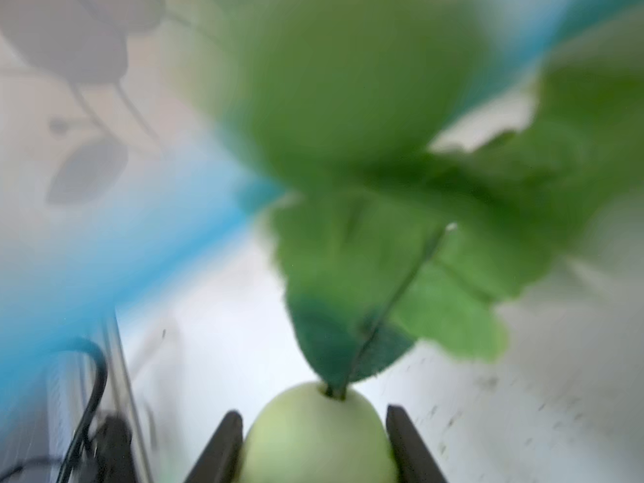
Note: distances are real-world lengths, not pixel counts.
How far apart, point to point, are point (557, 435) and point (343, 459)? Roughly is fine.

0.15 meters.

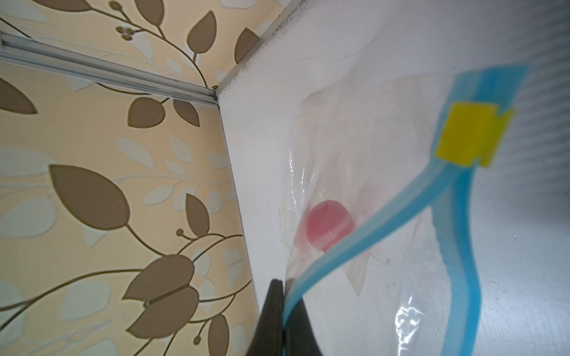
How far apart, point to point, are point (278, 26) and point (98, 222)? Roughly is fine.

0.50 meters.

